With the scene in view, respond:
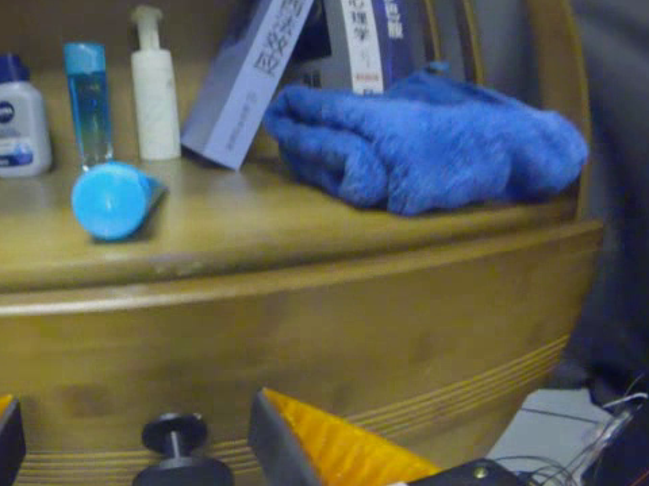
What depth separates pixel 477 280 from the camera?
0.682 ft

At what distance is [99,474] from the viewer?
0.14 m

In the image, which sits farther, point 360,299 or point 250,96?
point 250,96

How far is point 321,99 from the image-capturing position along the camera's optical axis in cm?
26.8

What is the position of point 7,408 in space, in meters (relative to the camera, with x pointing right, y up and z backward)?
(-0.096, -0.065, -0.107)

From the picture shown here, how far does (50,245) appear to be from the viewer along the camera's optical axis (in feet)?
0.52

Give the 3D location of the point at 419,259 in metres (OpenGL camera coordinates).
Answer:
(0.043, -0.008, -0.192)

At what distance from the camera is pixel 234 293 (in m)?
0.15

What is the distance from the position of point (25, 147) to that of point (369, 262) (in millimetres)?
329

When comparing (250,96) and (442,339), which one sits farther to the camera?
(250,96)

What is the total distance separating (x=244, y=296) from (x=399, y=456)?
0.274 ft

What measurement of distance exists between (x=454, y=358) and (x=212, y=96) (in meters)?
0.33

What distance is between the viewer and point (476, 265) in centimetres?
20.4

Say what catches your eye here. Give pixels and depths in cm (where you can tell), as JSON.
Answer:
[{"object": "blue tube", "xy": [116, 200], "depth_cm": 16.0}, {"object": "slim clear blue bottle", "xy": [89, 101]}, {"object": "white pump bottle", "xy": [153, 87], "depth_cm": 39.0}, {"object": "dark blue cap", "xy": [8, 68], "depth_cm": 29.6}, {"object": "crumpled blue towel", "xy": [425, 142], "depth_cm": 20.7}]

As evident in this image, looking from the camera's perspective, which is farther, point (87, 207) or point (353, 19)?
point (353, 19)

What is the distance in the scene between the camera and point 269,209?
0.745 ft

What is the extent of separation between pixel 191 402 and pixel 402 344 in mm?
97

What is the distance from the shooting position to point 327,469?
103 mm
